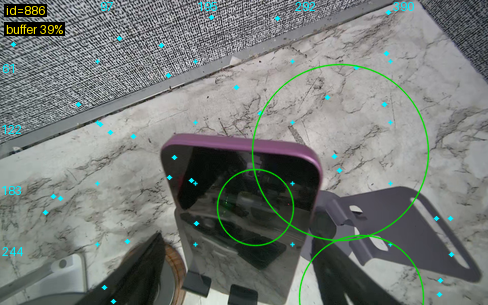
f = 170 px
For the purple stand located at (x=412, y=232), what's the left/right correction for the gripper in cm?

12.5 cm right

